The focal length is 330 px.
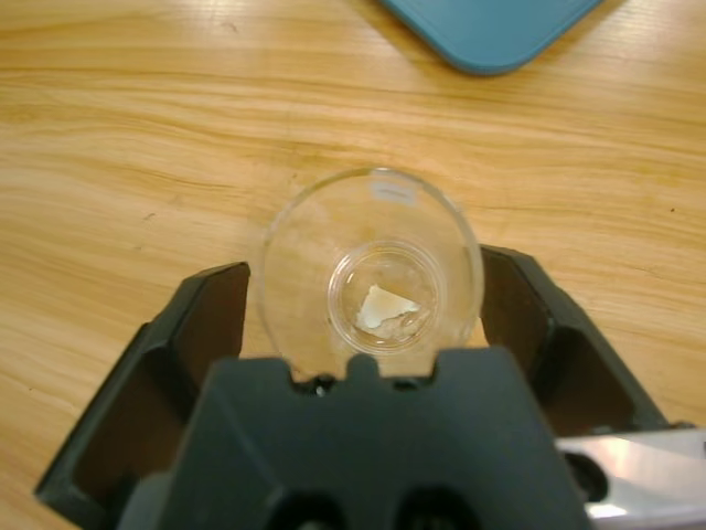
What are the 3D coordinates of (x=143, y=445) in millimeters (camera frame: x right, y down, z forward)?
(-46, 34, 69)

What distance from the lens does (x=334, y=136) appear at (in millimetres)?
202

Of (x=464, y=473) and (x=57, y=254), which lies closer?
(x=464, y=473)

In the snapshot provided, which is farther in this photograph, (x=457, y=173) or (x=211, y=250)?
(x=211, y=250)

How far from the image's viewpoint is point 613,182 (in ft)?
0.553

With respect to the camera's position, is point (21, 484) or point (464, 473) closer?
point (464, 473)

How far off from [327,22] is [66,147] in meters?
0.214

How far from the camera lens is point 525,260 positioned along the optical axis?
9.8 centimetres

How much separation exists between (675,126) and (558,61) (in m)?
0.070

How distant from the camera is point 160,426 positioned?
7.5 centimetres

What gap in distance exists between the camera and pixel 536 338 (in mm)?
82

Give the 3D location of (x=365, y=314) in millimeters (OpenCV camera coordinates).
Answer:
(3, 15, 177)

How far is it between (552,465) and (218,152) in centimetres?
23.8

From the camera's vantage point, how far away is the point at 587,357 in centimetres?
7.2

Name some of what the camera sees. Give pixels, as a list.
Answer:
- small clear glass tumbler (370,276)

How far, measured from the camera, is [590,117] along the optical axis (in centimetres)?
17.4

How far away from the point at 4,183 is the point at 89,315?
0.485 ft

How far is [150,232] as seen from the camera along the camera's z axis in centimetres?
21.9
